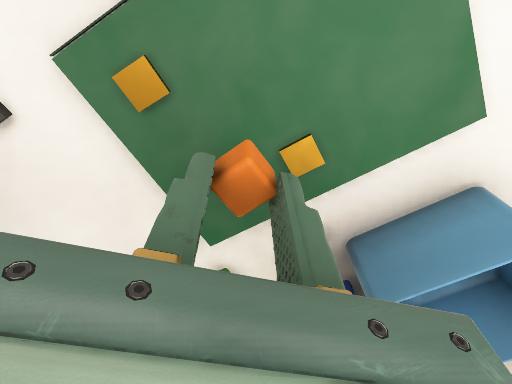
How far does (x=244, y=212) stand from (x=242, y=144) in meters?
0.04

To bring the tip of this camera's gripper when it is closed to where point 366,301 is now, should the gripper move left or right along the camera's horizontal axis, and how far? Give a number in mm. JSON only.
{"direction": "right", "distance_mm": 32}

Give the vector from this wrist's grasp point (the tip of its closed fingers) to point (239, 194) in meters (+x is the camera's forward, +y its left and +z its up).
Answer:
(-0.008, 0.002, -0.007)

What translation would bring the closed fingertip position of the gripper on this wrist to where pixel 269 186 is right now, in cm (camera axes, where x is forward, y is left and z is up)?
(-0.9, -1.3, -0.3)

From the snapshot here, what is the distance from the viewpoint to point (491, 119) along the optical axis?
230mm

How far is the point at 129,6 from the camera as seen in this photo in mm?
176

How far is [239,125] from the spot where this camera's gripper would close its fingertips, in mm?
75

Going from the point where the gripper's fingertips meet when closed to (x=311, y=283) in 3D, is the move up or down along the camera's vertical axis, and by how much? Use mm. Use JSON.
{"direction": "down", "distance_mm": 34}

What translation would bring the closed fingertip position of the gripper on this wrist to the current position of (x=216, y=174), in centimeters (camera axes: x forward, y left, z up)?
(-0.9, 1.3, 0.2)

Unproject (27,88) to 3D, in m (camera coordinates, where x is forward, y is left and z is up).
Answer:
(0.208, 0.160, 0.072)

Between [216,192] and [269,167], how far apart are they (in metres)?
0.03

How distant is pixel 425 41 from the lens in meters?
0.19

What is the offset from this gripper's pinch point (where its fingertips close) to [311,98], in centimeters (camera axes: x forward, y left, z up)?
(5.3, -4.5, 5.9)

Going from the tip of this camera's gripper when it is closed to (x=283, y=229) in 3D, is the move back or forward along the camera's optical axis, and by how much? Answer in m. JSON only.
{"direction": "back", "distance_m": 0.032}

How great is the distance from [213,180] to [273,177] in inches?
1.24

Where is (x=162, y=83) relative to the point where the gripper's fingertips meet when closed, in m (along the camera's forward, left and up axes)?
(0.042, 0.055, 0.065)

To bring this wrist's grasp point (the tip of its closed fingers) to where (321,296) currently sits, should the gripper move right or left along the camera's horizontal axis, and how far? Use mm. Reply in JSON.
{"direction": "right", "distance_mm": 21}

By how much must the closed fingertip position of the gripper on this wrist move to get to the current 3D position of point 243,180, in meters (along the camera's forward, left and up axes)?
(-0.012, 0.000, -0.001)

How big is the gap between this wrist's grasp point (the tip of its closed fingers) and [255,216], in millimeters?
106

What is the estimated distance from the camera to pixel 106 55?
0.618 feet
